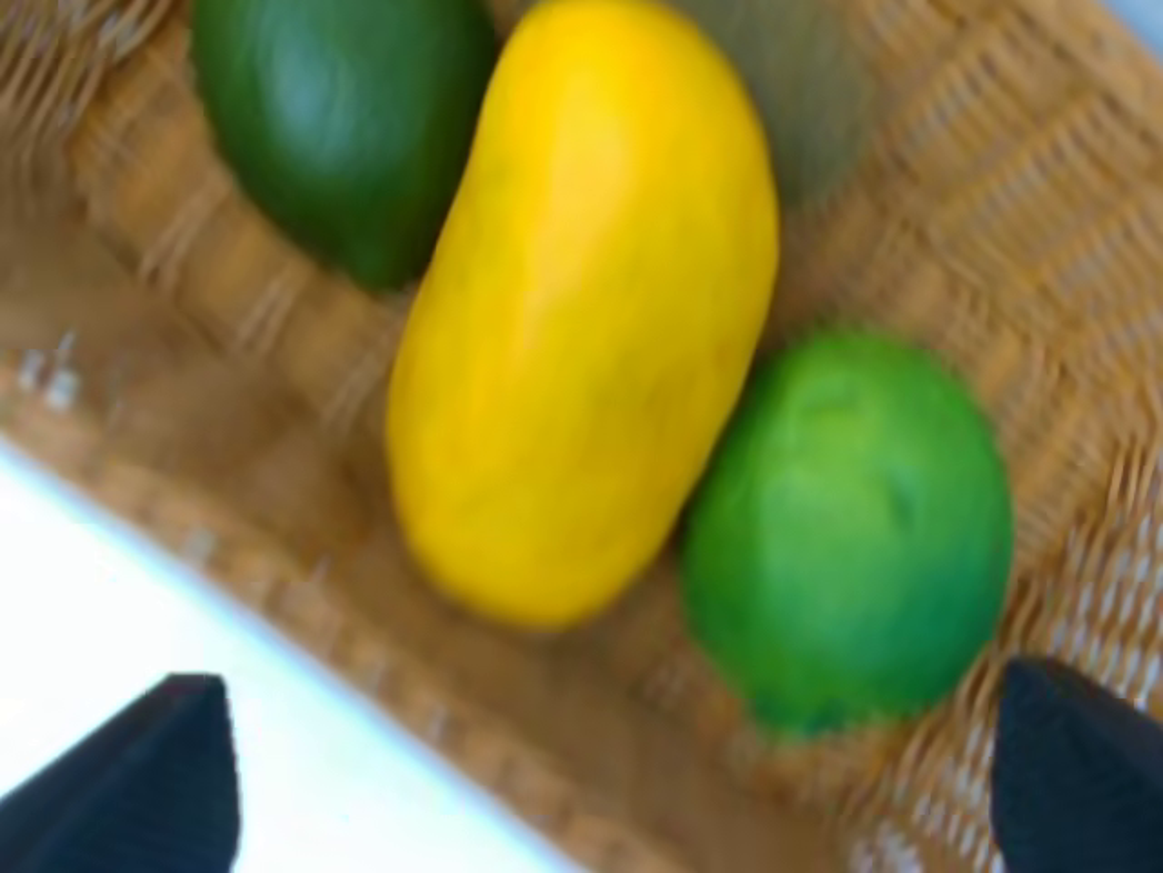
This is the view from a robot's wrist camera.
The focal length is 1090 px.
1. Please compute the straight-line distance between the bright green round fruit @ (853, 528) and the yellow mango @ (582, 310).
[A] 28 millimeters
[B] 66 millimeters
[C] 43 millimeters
B
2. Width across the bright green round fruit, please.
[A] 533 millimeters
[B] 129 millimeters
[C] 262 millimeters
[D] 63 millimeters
D
